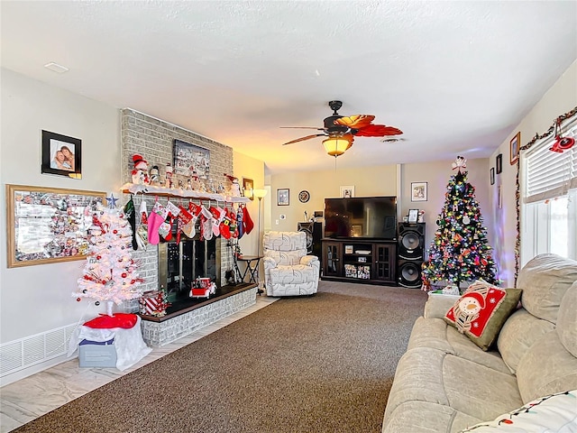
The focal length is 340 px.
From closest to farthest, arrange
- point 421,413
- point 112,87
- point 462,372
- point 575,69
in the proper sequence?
point 421,413 → point 462,372 → point 575,69 → point 112,87

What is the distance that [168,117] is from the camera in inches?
150

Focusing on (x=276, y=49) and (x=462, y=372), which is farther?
(x=276, y=49)

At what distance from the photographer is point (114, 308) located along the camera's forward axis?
11.4 ft

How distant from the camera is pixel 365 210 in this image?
268 inches

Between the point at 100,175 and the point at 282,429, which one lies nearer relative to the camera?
the point at 282,429

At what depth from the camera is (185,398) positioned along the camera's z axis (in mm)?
2361

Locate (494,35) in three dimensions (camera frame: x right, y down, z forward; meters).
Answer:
(1.25, -1.10, 2.07)

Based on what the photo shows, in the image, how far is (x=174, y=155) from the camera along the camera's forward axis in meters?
4.18

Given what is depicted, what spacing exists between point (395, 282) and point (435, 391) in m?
5.19

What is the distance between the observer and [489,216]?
6180mm

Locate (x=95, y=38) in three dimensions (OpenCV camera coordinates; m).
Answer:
(-1.20, -1.11, 2.12)

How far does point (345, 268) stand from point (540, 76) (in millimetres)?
4853

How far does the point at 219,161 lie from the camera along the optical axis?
16.5 feet

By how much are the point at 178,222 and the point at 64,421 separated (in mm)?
2325

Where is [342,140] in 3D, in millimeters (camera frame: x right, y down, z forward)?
(504, -716, 3205)

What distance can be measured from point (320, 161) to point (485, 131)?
2.85 metres

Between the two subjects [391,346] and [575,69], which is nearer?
[575,69]

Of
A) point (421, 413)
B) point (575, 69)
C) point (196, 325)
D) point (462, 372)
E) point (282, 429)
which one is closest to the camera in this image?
point (421, 413)

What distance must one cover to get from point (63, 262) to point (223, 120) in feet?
6.96

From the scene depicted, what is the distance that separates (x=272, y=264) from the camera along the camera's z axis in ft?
18.4

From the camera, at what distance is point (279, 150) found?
5379mm

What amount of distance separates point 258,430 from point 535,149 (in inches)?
137
